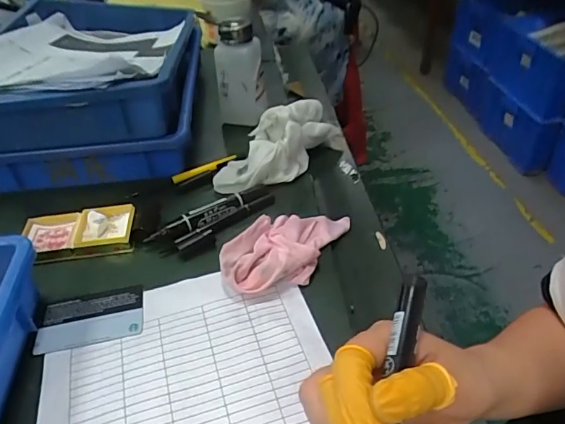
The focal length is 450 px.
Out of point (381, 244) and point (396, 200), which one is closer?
point (381, 244)

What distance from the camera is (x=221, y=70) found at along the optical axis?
544mm

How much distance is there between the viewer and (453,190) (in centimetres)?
162.2

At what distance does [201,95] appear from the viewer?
61.0 centimetres

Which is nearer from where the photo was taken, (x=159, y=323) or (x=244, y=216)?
(x=159, y=323)

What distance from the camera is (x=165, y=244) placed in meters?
0.43

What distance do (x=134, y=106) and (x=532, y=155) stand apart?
1.55 meters

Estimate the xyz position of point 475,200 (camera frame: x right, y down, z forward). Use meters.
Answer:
(0.667, -0.039, 1.583)

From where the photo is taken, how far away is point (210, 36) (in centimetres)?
78.2

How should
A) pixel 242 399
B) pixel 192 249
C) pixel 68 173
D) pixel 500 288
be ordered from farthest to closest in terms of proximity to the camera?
pixel 500 288
pixel 68 173
pixel 192 249
pixel 242 399

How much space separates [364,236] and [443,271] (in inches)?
38.99

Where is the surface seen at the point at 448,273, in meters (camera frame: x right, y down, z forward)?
(0.487, 0.181, 1.340)

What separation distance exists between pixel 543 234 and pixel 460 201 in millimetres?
269

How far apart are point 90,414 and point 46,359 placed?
0.220 feet

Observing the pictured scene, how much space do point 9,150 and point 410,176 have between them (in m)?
1.41

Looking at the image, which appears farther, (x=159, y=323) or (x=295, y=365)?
(x=159, y=323)

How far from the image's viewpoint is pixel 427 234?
57.40 inches

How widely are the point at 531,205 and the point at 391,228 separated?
1.563 ft

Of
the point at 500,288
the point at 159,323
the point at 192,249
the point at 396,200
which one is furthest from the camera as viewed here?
the point at 396,200

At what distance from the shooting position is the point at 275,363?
33.7 centimetres

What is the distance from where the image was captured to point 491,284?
131.4 cm

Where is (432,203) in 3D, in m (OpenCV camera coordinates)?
(0.514, -0.028, 1.563)

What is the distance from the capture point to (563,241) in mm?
1421
